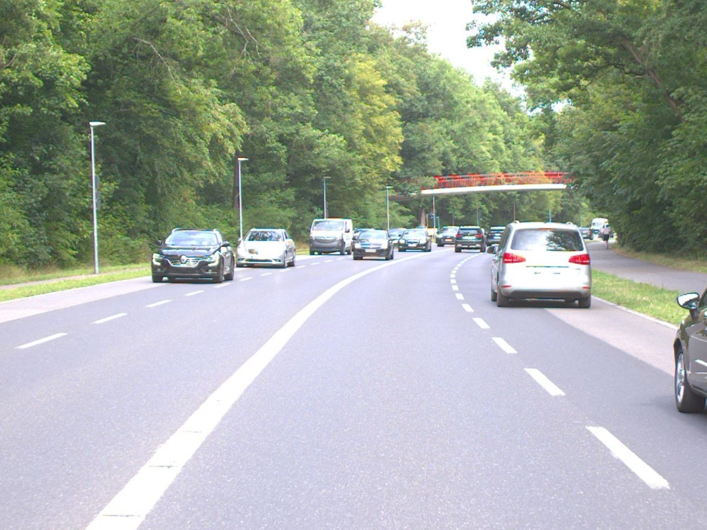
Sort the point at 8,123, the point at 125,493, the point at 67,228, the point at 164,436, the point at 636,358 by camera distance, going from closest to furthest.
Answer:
the point at 125,493, the point at 164,436, the point at 636,358, the point at 8,123, the point at 67,228

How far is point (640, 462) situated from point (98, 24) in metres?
62.2

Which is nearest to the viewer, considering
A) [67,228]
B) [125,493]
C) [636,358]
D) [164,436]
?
[125,493]

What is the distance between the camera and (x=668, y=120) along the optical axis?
79.1 metres

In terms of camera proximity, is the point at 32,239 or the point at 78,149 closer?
the point at 32,239

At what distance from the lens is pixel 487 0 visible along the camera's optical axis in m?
71.5

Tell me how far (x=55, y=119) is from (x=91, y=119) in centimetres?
180

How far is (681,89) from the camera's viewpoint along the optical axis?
235 ft

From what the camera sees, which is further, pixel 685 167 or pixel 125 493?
pixel 685 167

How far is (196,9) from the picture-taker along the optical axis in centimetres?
7379

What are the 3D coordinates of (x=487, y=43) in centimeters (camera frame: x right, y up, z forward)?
(533, 875, 7510)

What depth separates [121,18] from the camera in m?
72.5

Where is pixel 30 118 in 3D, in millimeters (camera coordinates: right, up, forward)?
(-11620, 5239, 68179)

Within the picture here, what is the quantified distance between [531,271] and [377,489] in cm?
2542

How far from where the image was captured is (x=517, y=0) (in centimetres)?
7373

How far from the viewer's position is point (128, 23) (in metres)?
73.1

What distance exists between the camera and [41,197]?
65835 millimetres

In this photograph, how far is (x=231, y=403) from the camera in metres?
16.1

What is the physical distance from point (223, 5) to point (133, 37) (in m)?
3.69

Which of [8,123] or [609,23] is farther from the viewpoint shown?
[609,23]

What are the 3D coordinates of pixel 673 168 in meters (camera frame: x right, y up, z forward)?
(12.76, 3.84, 75.28)

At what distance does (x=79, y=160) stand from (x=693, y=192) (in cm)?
2320

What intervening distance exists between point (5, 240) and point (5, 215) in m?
4.14
